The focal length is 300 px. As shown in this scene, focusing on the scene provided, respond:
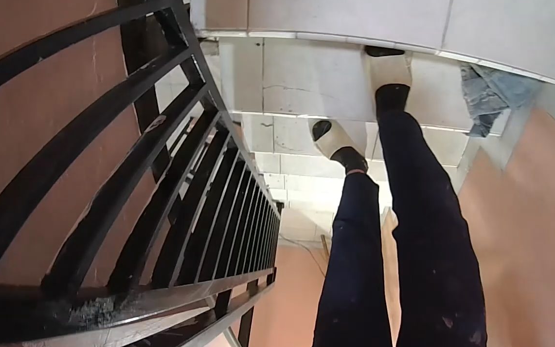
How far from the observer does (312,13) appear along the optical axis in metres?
0.51

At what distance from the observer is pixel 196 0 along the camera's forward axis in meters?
0.52

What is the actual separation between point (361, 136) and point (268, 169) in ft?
1.86

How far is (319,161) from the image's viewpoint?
1.40 m

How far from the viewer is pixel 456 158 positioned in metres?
1.09

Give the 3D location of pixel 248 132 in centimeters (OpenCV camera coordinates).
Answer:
(-11.2, -15.5, 114.5)

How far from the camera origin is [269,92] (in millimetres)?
837

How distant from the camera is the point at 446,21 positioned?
467mm

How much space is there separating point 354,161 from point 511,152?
0.57m

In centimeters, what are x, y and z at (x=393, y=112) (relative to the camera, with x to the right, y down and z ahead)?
(26.1, -13.7, 63.3)

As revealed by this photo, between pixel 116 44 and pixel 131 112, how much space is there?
0.355 ft

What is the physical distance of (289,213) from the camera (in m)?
2.77

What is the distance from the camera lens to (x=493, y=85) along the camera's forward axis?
640 millimetres

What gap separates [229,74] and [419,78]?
531 millimetres

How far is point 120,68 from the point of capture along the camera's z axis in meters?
0.36

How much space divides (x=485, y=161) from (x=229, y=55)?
36.75 inches

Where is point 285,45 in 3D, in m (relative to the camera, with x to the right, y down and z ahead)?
(0.013, -0.335, 0.741)
